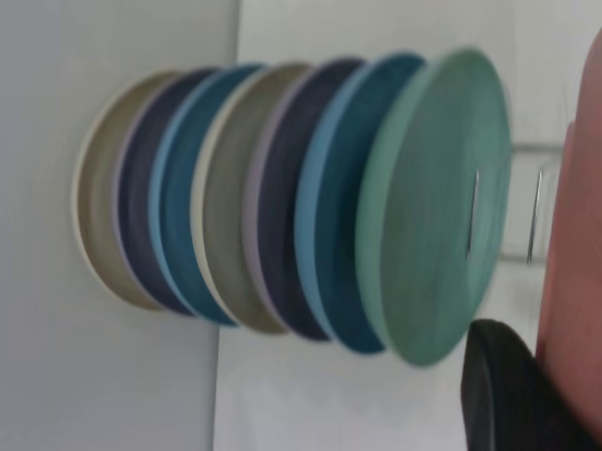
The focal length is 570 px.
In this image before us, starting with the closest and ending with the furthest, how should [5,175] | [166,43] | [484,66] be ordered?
[484,66], [5,175], [166,43]

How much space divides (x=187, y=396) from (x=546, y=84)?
456mm

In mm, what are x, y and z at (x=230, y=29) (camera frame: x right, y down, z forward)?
(-74, -198, 564)

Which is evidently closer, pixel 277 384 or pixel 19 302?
pixel 19 302

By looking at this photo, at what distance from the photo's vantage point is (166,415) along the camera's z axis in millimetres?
589

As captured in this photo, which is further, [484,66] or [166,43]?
[166,43]

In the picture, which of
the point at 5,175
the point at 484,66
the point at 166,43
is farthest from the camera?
the point at 166,43

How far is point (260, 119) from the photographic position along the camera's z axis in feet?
1.122

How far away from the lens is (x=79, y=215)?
396mm

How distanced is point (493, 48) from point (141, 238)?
29.8 cm

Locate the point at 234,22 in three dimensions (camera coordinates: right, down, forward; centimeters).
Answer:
(-7.1, -20.6, 56.5)

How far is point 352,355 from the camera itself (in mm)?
530

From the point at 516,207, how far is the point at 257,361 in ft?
0.975

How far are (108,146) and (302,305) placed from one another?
0.181 meters

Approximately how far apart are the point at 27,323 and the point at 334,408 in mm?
278

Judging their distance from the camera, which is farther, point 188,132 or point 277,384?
point 277,384

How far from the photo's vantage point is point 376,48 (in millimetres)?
493

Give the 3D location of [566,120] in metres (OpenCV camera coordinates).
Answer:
(0.188, -0.081, 0.423)

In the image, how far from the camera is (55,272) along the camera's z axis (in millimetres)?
468

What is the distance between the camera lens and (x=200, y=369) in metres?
0.617

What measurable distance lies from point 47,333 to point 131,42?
0.822ft

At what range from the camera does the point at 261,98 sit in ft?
1.134

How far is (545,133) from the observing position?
0.432 metres
